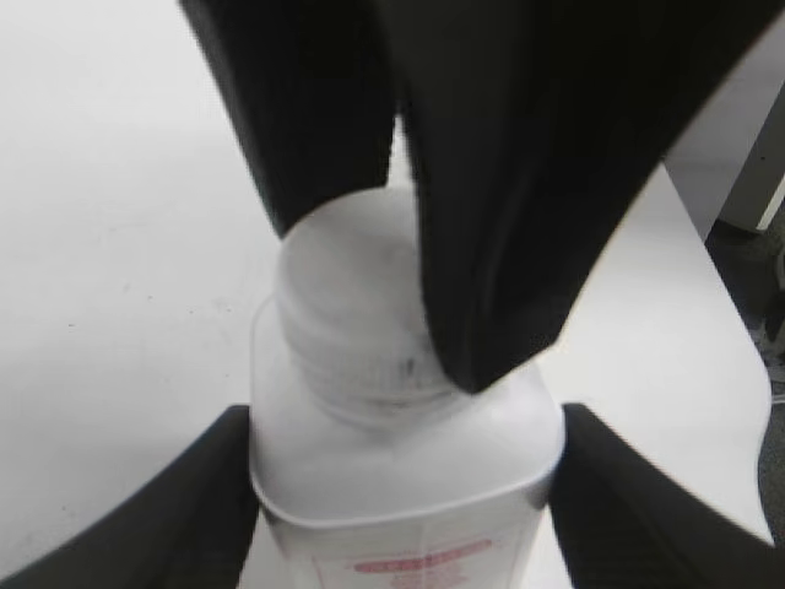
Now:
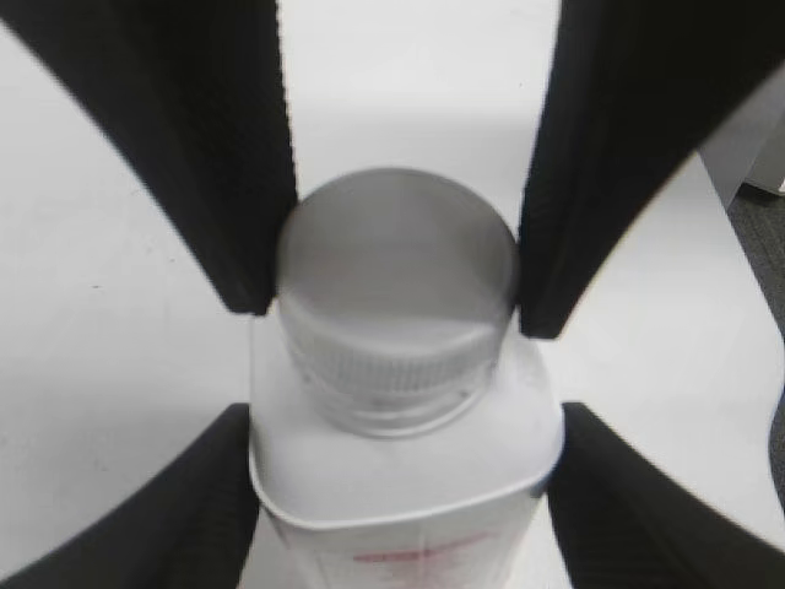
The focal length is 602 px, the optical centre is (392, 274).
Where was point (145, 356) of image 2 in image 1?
[121, 394]
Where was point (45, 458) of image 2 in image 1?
[14, 502]
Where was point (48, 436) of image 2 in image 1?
[17, 479]
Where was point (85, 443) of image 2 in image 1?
[56, 486]
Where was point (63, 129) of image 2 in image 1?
[42, 169]
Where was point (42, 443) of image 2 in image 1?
[11, 486]
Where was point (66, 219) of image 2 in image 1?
[43, 257]
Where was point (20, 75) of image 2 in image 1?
[0, 118]
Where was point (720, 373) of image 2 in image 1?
[706, 400]
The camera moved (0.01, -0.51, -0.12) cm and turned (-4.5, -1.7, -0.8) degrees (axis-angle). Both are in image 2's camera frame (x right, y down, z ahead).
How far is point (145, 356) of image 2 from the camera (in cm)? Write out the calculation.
In image 1: (121, 394)
Lens distortion: small
With the camera's turn undone = (121, 394) rotated by (4.5, 1.7, 0.8) degrees = (144, 341)
Disparity in y = 341 - 356 = -15 px
Pixels from centre = 341 - 274 = 67 px
Depth = (focal length * move down - pixels from centre * move ahead) / disparity = (602 * (-0.51) - 67 * (-0.12)) / (-15) = (-307.02 - (-8.04)) / (-15) = -298.98 / (-15) = 19.9 cm
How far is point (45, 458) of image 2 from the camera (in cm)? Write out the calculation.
In image 1: (14, 502)
Lens distortion: small
With the camera's turn undone = (14, 502) rotated by (4.5, 1.7, 0.8) degrees = (45, 441)
Disparity in y = 441 - 458 = -17 px
Pixels from centre = 441 - 274 = 167 px
Depth = (focal length * move down - pixels from centre * move ahead) / disparity = (602 * (-0.51) - 167 * (-0.12)) / (-17) = (-307.02 - (-20.04)) / (-17) = -286.98 / (-17) = 16.9 cm
